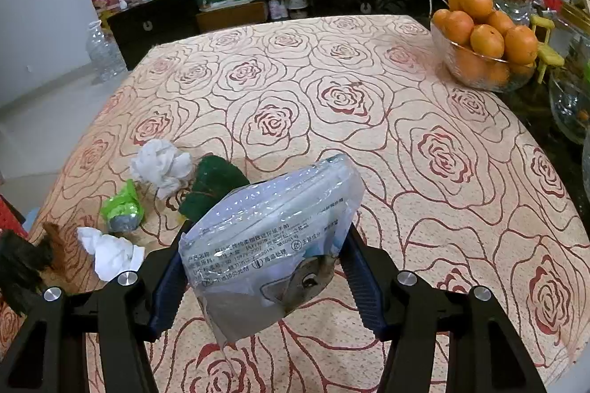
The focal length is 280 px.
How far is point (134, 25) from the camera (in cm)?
123.4
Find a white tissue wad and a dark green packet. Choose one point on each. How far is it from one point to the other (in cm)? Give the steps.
White tissue wad: pixel (161, 166), depth ~ 22.5 cm
Dark green packet: pixel (217, 184), depth ~ 21.6 cm
Difference in the image plane ~ 5.3 cm
Depth difference = 22.5 - 21.6 = 0.9 cm
Distance = sqrt(difference in the image plane**2 + depth difference**2) = sqrt(5.3**2 + 0.9**2) = 5.4 cm
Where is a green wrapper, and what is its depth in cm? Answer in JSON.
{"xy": [121, 206], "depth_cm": 22.9}
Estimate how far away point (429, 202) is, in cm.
20.4
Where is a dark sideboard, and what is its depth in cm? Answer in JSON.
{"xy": [270, 0], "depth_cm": 131.2}
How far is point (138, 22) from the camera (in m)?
1.228
